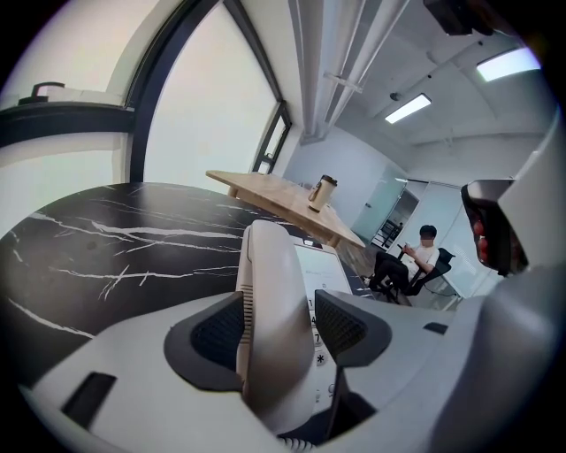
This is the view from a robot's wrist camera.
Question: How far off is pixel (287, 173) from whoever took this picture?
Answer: It's 3.15 m away.

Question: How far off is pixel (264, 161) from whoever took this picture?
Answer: It's 2.22 m away.

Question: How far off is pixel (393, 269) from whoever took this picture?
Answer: It's 1.23 m away.

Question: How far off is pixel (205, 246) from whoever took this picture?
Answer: It's 0.20 m away.

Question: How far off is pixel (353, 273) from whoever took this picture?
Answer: It's 0.32 m away.

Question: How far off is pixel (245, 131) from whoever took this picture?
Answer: It's 1.24 m away.

